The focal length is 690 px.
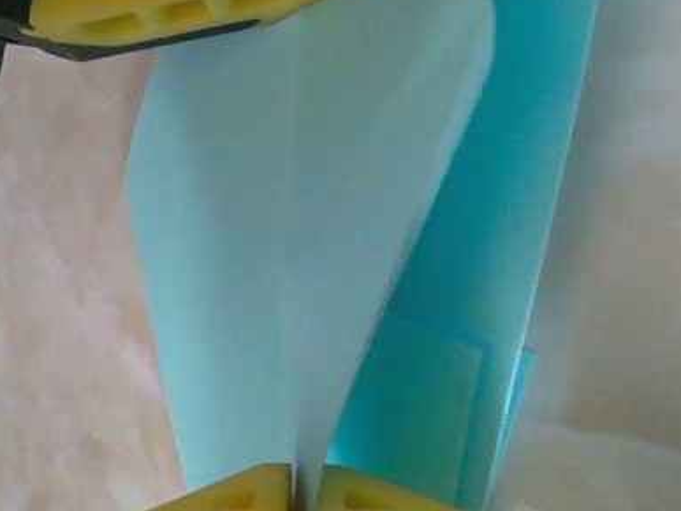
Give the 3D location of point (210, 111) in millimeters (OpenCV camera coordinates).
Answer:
(-25, -27, 129)

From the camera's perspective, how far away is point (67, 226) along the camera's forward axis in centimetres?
16.2

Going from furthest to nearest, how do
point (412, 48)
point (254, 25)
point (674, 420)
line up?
point (254, 25) > point (412, 48) > point (674, 420)

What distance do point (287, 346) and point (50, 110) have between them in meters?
0.106

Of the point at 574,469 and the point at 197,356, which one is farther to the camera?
the point at 197,356

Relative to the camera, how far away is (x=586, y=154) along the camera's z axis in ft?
0.277

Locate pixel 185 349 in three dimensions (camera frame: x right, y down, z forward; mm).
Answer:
(-29, 17, 128)

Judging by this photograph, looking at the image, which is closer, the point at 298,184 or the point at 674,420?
the point at 674,420

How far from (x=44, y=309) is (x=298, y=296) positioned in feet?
0.281

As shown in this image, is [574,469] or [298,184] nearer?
[574,469]

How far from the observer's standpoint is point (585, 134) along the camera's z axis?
85 mm

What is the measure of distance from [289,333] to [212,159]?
38mm

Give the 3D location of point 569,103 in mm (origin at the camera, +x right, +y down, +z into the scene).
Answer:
(28, -19, 86)

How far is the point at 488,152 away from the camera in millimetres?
91

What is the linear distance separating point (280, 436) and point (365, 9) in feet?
0.220

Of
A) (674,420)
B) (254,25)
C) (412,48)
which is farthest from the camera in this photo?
(254,25)

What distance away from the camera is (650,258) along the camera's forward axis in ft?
0.258

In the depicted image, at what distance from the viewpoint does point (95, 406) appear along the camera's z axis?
14.7cm

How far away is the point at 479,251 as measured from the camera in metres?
0.090

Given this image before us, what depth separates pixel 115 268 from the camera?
14.7 cm

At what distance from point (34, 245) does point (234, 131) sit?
7.9 cm

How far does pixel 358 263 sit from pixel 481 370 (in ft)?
0.080

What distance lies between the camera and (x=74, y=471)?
0.149m
